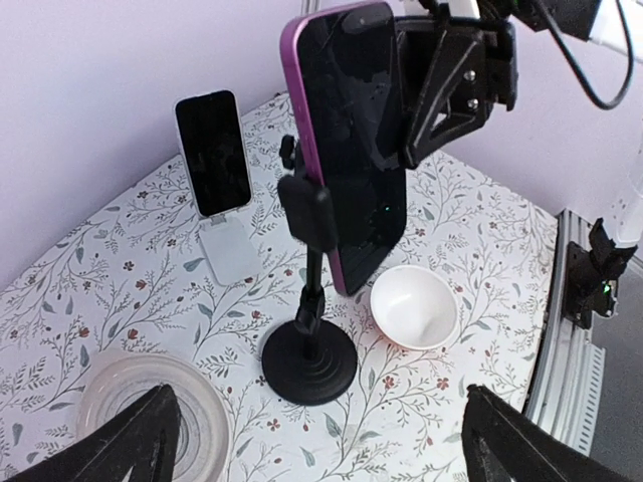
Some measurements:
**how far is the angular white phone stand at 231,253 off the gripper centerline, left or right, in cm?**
Left: 12.4 cm

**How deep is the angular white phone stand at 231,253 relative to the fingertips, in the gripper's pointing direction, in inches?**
13.9 in

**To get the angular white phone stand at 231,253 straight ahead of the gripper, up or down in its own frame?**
Down

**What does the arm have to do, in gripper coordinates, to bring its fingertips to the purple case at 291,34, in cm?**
Left: 1.0 cm; up: 10.5 cm; forward: 6.0 cm

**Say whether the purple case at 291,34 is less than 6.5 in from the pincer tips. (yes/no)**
Yes

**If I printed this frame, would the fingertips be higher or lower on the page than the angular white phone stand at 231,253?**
Lower

